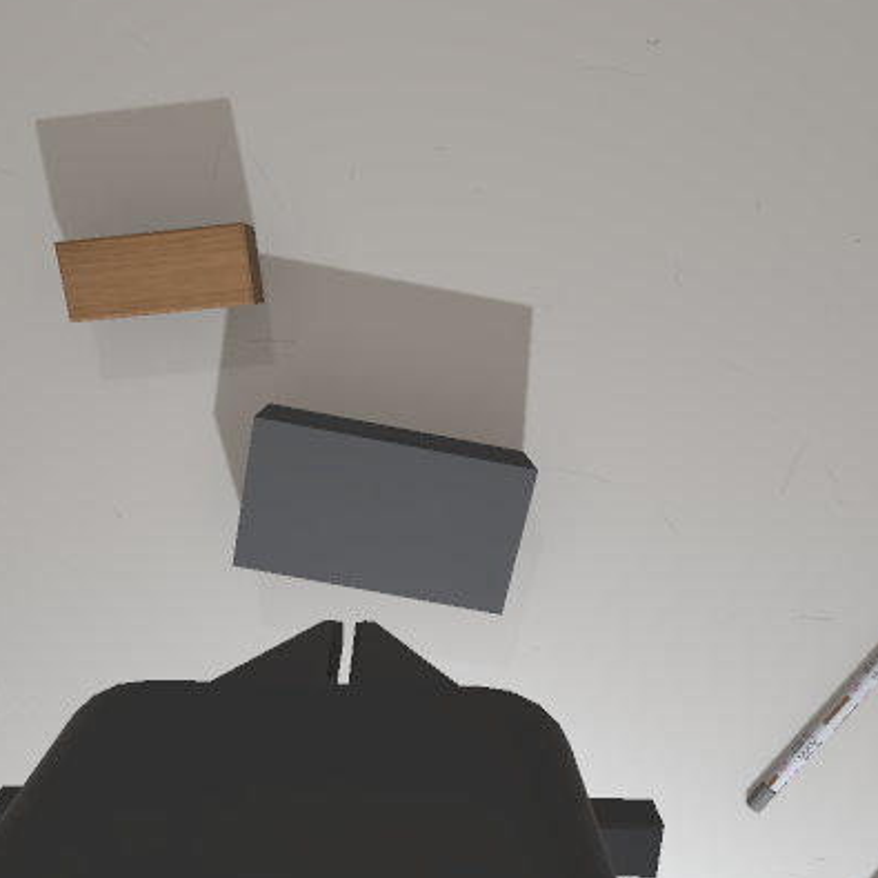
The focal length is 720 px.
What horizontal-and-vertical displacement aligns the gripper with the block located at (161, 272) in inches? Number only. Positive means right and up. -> (-3.2, +2.9)
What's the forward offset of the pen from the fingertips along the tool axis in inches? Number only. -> 6.1
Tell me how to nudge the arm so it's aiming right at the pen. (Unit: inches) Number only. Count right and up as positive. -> (+8.8, -4.7)
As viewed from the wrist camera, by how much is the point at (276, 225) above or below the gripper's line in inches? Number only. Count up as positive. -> +3.6
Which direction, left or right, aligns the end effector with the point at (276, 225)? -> left
